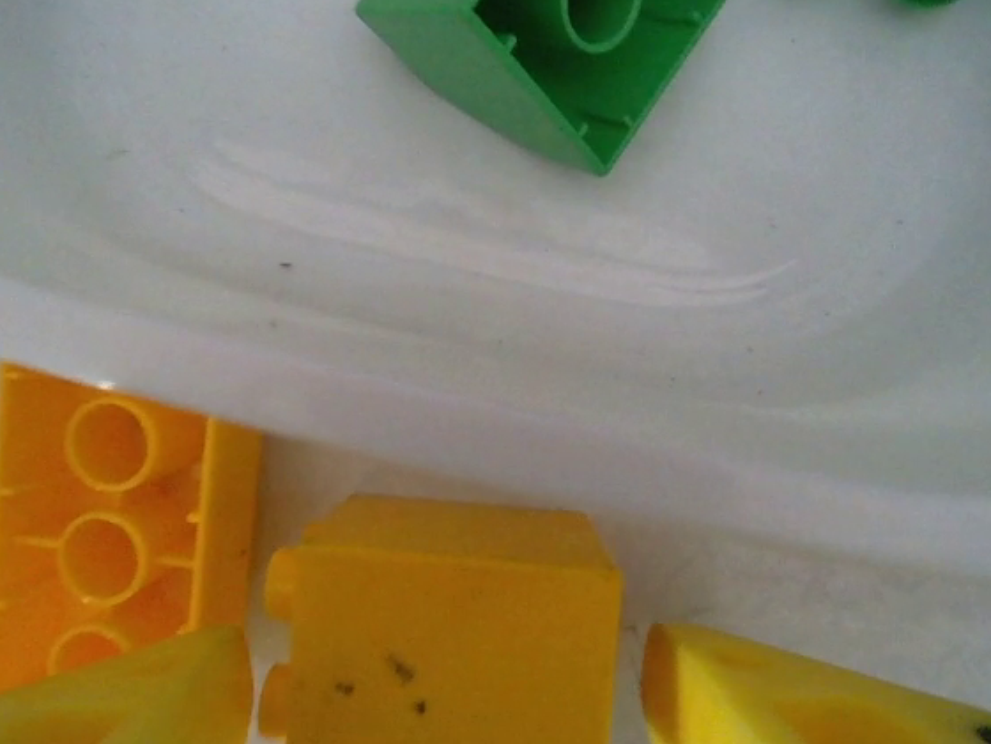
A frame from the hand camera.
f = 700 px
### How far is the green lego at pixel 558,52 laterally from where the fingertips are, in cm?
right: 1.4

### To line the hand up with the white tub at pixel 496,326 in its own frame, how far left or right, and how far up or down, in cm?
right: 0.8 and up: 3.5

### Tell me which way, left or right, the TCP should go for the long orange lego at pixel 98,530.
left

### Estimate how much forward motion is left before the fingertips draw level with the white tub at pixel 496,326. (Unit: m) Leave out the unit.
0.034

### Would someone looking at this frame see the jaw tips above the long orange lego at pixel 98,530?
no

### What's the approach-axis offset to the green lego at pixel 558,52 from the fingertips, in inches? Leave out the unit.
1.3

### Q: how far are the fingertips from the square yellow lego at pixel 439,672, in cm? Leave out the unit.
1.2

